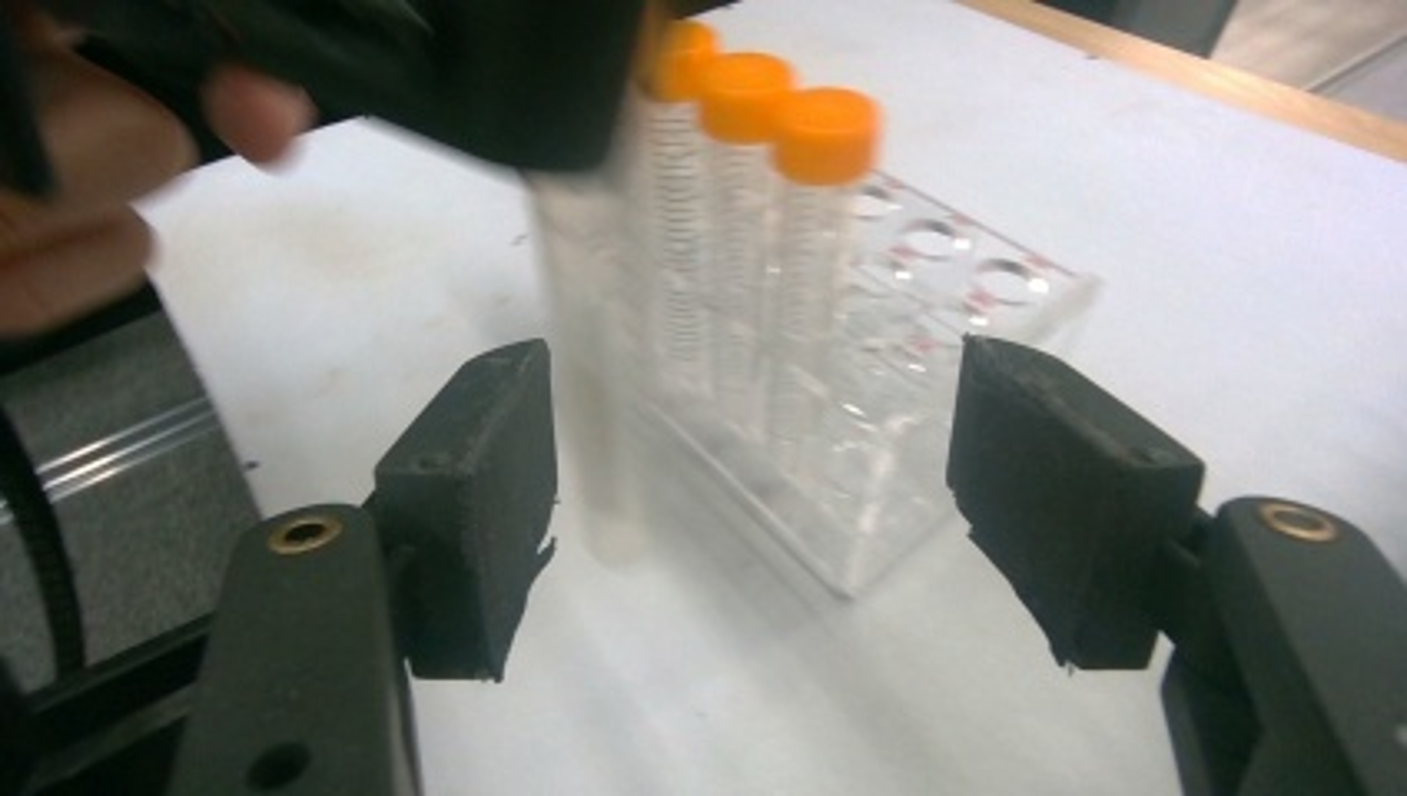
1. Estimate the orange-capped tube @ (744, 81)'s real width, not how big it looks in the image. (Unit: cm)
Approx. 1.6 centimeters
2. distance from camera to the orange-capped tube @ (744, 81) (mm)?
Approx. 145 millimeters
